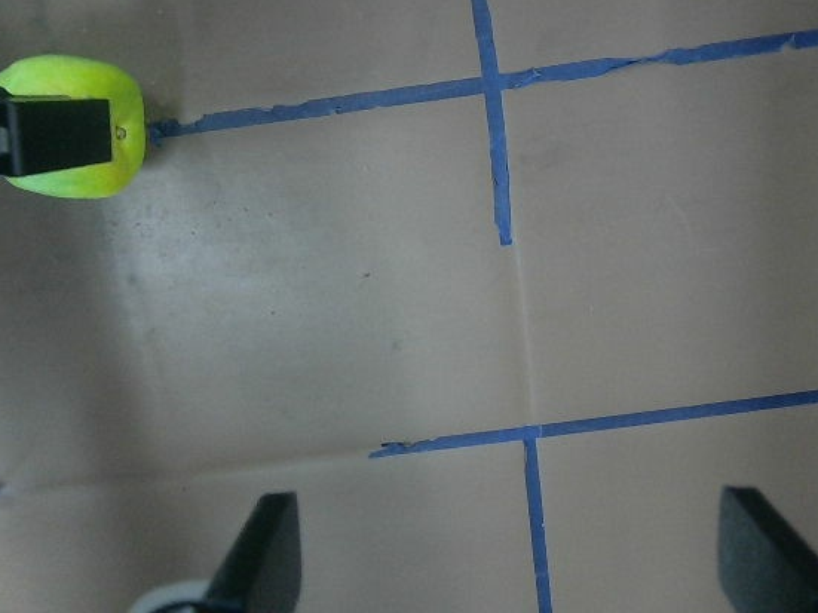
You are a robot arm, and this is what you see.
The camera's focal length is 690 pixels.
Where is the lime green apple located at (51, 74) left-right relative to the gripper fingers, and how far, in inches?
Estimate: 8.6 inches left.

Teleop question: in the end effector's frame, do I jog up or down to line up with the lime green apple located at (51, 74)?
Move up.

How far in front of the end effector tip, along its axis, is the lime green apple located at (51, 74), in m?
It's 0.204 meters.

